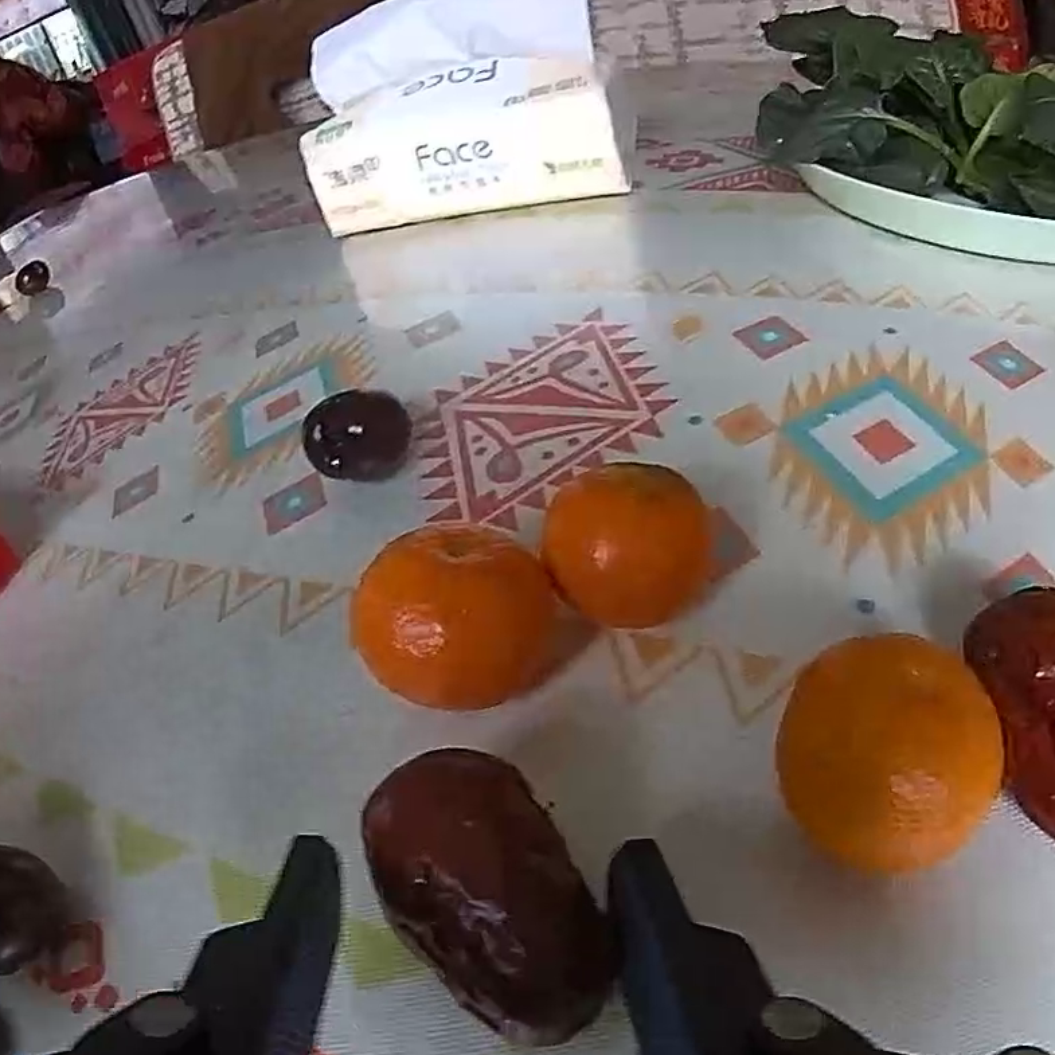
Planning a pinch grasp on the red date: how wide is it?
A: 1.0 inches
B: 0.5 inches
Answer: A
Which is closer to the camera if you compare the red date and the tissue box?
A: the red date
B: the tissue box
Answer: A
